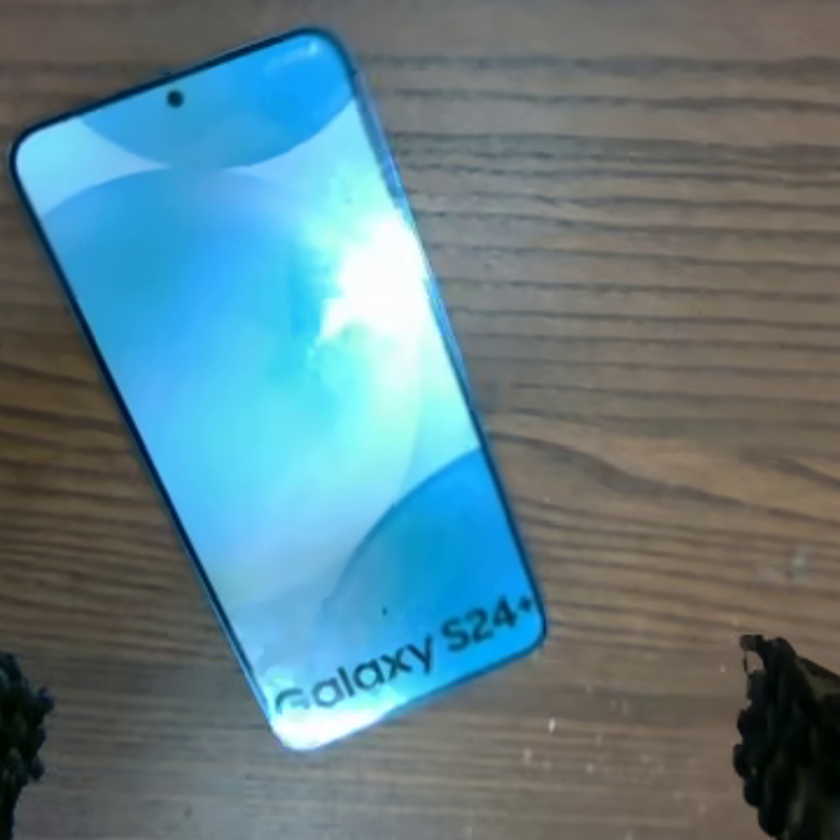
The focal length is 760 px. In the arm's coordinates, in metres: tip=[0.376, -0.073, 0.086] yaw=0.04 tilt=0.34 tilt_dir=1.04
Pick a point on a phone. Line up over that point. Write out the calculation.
Phone: pixel (211, 185)
Spot straight below the gripper: (323, 504)
Offset right in the image ≈ -0.024 m
Offset up in the image ≈ 0.071 m
Image right, in the arm's axes = (cos(yaw), sin(yaw)) = (cos(0.04), sin(0.04)) = (0.999, 0.040)
Image up, in the arm's axes = (-sin(yaw), cos(yaw)) = (-0.040, 0.999)
Move = offset right × image right + offset up × image up = -0.024 × (0.999, 0.040) + 0.071 × (-0.040, 0.999) = (-0.027, 0.070) m
New position = tip + move = (0.376, -0.073) + (-0.027, 0.070) = (0.349, -0.003) m
Distance to move = √((-0.027)² + 0.070²) = 0.075 m
Lined up to begin with (within 0.02 m)? 0.075 ≥ 0.02, so no
